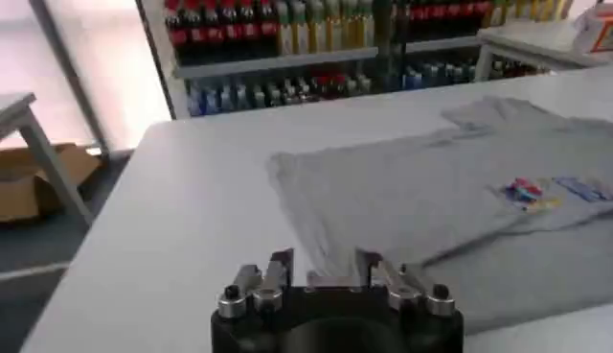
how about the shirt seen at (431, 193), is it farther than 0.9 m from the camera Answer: no
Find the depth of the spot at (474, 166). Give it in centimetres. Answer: 46.7 cm
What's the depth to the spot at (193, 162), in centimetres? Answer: 52.7 cm
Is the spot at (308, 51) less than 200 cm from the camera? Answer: yes
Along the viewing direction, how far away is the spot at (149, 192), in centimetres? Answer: 46.3 cm
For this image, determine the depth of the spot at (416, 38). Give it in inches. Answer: 56.0 in
